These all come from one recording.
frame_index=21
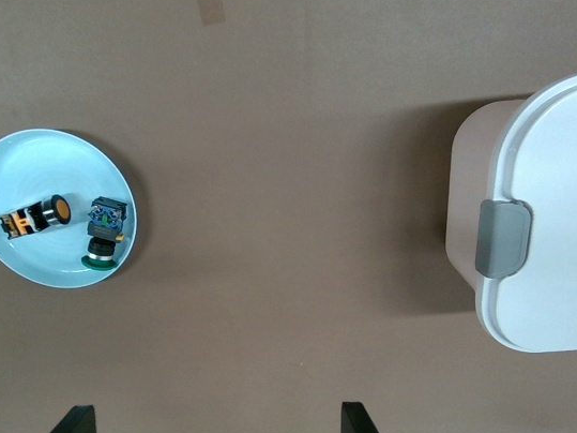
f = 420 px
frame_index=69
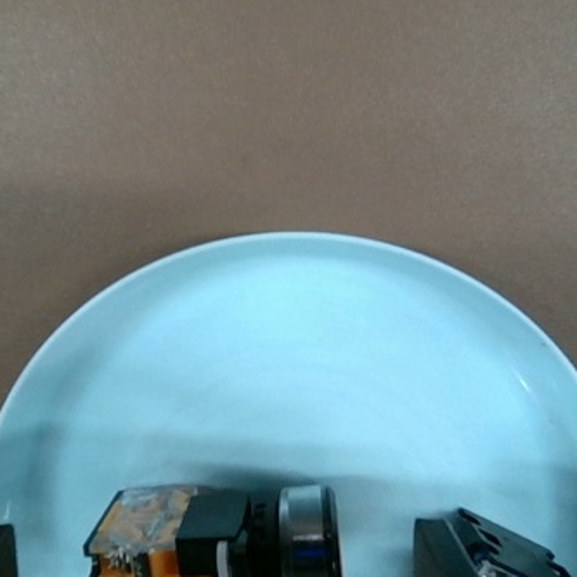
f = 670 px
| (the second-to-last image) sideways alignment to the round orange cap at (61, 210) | Left by 196 millimetres. |
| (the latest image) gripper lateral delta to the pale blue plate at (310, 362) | Right by 25 millimetres. |
